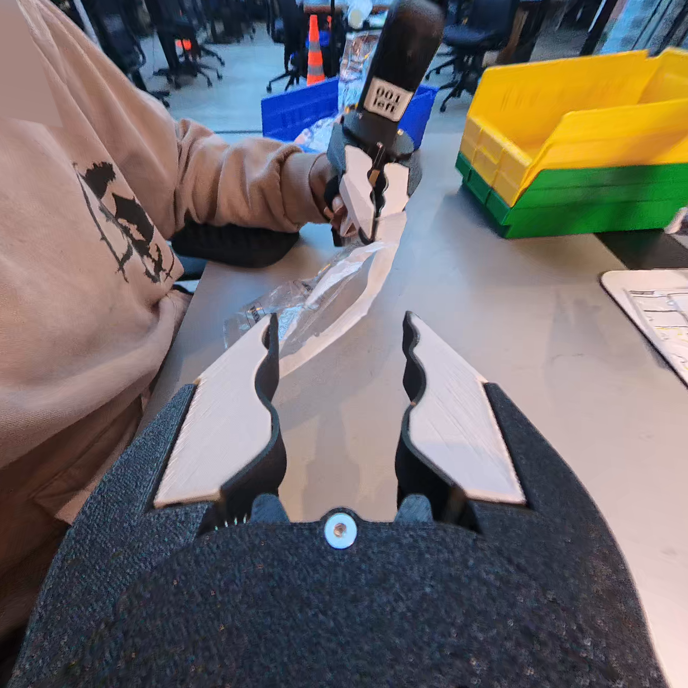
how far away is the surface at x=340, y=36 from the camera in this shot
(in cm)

204.1 centimetres

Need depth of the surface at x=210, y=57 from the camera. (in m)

4.444 metres

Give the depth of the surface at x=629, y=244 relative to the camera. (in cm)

42.7 centimetres

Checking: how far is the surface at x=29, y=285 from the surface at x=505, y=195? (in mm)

510 millimetres

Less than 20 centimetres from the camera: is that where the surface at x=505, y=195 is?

No

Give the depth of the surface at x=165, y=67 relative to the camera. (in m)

3.833 metres

